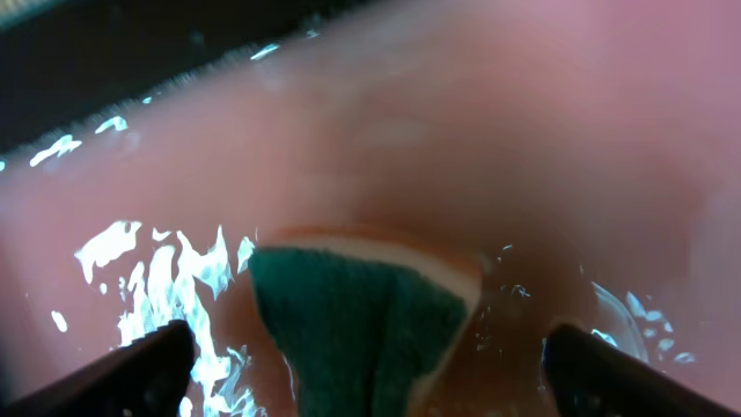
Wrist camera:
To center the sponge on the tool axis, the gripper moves zero centimetres left and two centimetres up.
